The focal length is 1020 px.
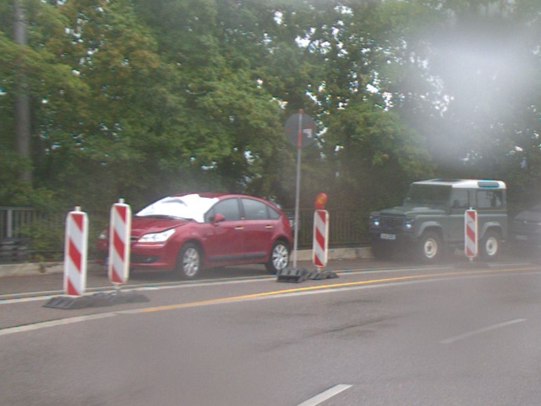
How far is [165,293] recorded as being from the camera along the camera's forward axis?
626 inches

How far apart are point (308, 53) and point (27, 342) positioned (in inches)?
809

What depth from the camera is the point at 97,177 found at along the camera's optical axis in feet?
73.9

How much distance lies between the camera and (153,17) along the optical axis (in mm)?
24604

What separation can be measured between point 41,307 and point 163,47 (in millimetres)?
12301

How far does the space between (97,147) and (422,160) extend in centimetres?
924

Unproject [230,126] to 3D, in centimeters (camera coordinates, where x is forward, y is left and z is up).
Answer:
(2537, 97, 178)

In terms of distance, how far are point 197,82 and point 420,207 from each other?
6.30 meters

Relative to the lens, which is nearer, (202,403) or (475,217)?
(202,403)

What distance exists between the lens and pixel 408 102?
3017cm

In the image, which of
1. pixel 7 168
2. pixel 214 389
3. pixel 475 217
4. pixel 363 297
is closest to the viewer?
pixel 214 389

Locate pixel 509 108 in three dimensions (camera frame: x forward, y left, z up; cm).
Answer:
(2905, -689, 261)

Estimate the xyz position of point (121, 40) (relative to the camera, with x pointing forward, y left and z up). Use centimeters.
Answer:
(2255, 318, 333)

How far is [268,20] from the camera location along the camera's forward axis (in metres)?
28.6

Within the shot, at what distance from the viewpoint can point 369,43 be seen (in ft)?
99.3

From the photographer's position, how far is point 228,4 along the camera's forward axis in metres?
26.5

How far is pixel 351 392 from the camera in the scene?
8.18 metres

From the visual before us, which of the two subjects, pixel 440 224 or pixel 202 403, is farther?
pixel 440 224

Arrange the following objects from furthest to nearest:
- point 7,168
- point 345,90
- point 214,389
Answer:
point 345,90 → point 7,168 → point 214,389

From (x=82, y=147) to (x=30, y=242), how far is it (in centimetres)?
238

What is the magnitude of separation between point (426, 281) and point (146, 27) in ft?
30.1

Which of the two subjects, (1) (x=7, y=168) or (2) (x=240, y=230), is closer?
(2) (x=240, y=230)

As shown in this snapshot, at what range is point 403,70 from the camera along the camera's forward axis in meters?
27.8
